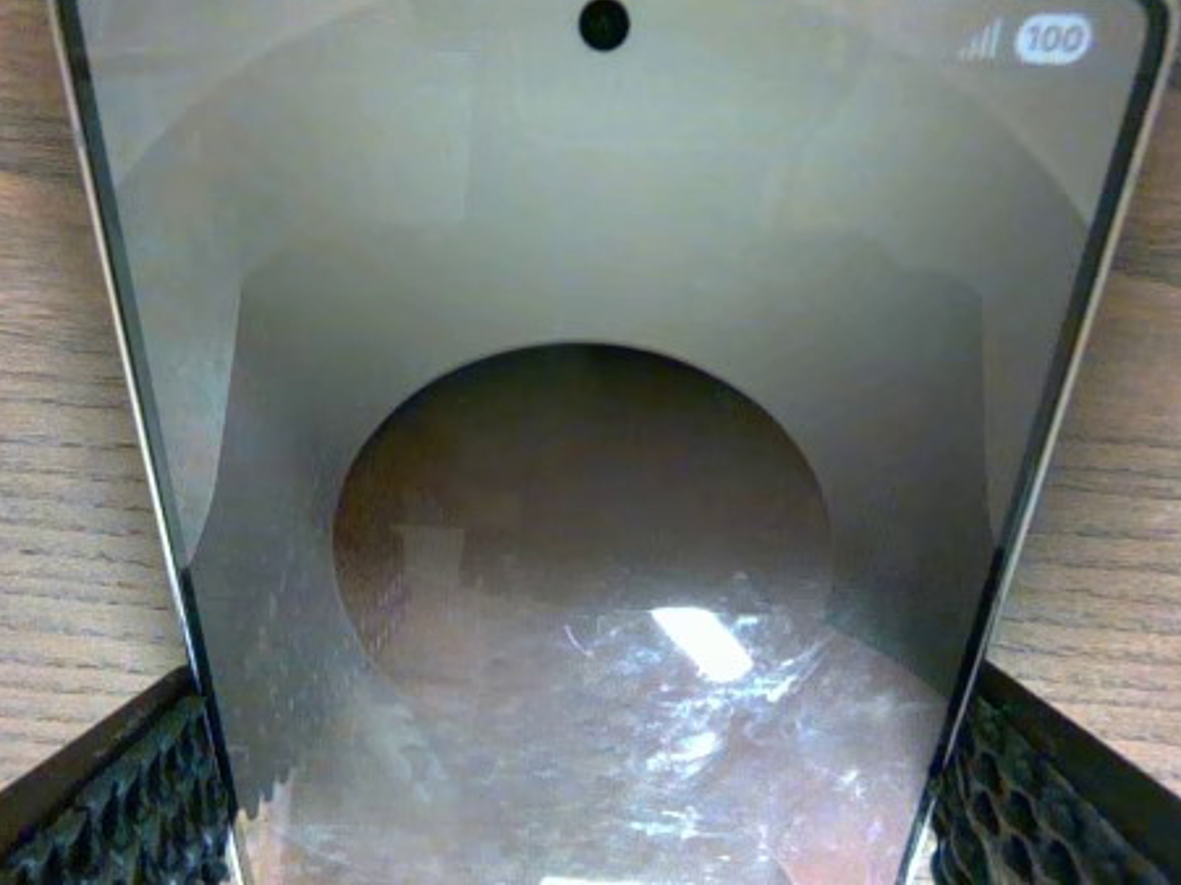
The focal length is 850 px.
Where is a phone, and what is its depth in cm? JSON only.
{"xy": [606, 231], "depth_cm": 6.8}
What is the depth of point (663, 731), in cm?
9.0
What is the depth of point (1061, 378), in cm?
7.4
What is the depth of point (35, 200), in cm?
7.2
